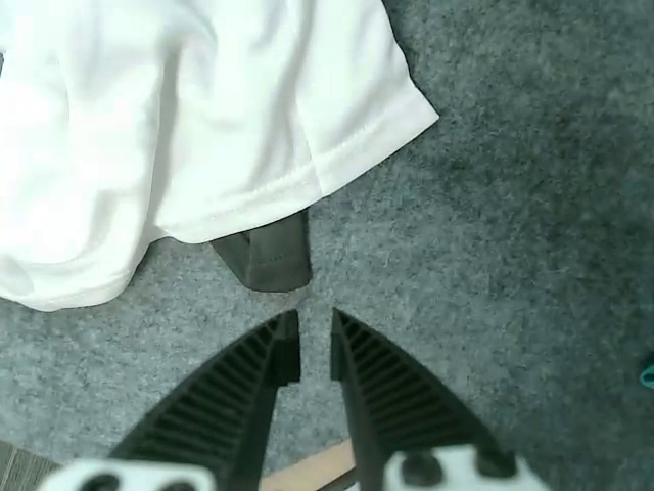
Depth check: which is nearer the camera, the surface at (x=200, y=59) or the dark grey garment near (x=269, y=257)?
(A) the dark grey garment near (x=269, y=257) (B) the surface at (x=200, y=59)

B

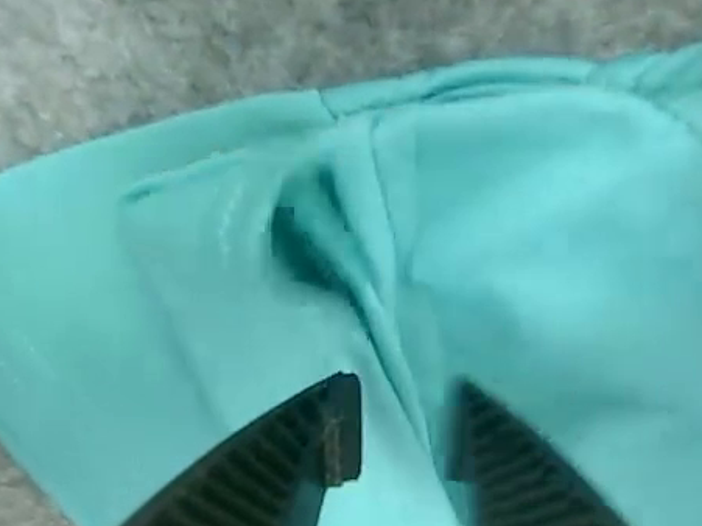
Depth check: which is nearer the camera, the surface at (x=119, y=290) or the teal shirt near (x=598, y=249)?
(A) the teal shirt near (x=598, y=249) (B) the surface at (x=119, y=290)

A

